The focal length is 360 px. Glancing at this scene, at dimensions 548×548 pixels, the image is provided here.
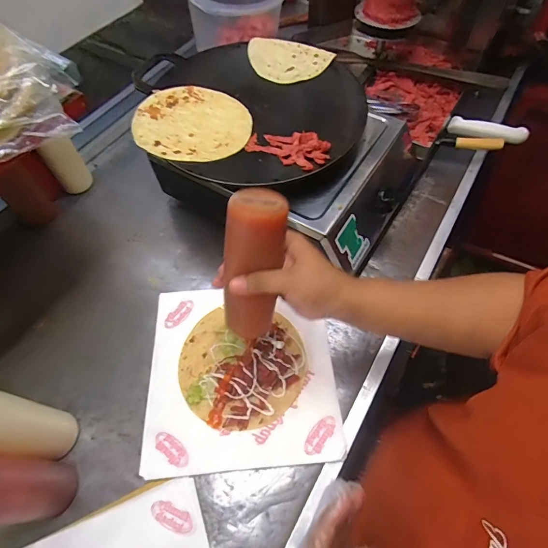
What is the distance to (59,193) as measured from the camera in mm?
683

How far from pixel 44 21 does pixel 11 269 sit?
444mm

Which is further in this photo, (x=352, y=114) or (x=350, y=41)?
(x=350, y=41)

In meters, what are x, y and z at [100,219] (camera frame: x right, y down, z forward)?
(-0.356, -0.113, 0.737)

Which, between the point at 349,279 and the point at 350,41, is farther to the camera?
the point at 350,41

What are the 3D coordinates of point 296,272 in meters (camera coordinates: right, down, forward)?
(0.024, -0.002, 0.370)

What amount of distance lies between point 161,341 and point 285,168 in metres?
0.307

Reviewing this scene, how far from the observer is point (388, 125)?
58.4 cm

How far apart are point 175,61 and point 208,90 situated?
0.311 feet

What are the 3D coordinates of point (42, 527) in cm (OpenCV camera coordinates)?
(-27.5, 30.1, 42.6)

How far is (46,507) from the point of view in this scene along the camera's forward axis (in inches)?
15.82

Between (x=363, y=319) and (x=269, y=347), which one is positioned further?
(x=269, y=347)

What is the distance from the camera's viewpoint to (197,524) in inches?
16.32

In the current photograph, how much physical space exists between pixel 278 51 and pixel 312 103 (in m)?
0.146

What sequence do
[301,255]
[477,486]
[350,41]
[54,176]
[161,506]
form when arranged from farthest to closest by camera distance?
[350,41], [54,176], [161,506], [301,255], [477,486]

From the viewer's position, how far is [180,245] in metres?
0.622

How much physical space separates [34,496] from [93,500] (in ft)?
0.244

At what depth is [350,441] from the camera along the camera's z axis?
1.470 ft

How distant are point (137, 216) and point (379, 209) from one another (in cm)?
50.6

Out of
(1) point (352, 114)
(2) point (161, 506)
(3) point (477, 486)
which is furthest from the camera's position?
(1) point (352, 114)

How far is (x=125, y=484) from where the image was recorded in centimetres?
44.0

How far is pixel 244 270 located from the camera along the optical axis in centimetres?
38.0

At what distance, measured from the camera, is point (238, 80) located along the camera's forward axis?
606 millimetres
